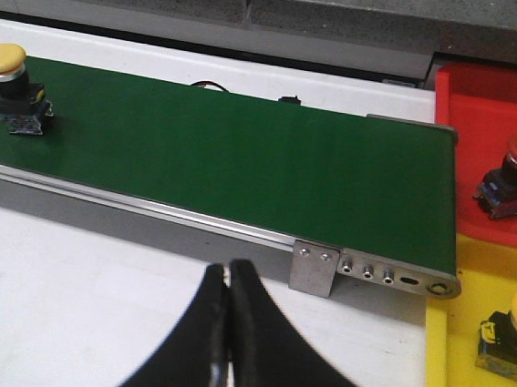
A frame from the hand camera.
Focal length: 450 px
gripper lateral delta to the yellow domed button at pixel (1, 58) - left: 186 mm
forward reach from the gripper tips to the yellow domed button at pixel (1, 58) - 276 mm
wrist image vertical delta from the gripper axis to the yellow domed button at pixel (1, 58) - up: 31 mm
